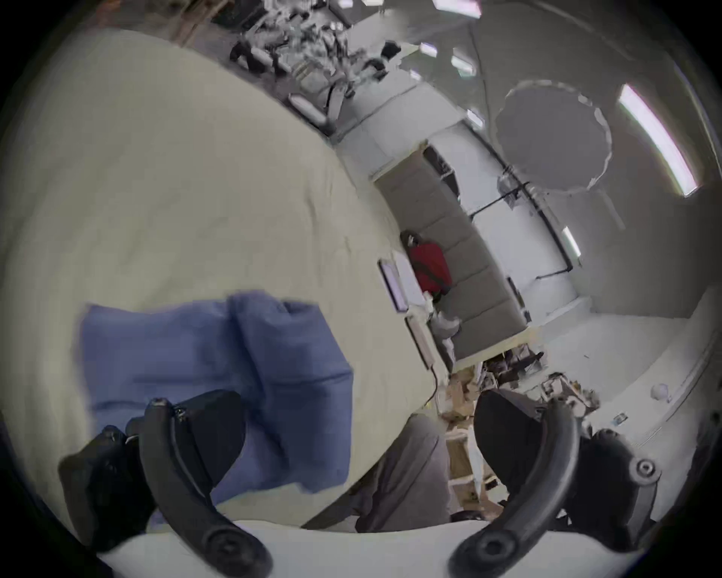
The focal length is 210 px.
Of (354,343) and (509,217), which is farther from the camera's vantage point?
(509,217)

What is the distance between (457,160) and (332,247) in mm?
7756

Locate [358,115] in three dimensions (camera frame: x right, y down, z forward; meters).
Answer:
(-0.050, -2.753, 2.647)

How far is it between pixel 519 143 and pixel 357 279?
148.9cm

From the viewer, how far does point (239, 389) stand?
0.484 ft

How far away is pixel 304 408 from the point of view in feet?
0.483

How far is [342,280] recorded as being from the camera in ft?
1.301

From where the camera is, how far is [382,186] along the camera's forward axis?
118.5 cm

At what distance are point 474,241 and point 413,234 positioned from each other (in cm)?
29.1

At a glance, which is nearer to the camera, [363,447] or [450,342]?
[363,447]

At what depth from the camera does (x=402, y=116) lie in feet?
7.587

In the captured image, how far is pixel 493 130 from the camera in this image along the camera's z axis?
521.7 centimetres

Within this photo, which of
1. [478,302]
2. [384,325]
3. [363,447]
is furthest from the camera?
[478,302]

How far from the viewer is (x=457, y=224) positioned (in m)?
0.934

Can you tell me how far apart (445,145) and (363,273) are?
26.597ft

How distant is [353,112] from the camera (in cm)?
269.4

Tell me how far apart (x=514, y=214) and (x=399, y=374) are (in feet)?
24.254

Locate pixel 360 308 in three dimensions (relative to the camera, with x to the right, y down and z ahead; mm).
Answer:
(-1, 37, 409)

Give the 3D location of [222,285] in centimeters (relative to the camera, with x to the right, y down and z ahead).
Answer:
(-14.0, -0.4, 18.7)

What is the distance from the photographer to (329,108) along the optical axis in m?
1.807

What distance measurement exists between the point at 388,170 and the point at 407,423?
1297mm

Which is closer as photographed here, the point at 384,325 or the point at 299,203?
the point at 299,203

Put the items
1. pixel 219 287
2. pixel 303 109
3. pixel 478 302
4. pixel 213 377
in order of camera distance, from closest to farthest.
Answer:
pixel 213 377, pixel 219 287, pixel 478 302, pixel 303 109
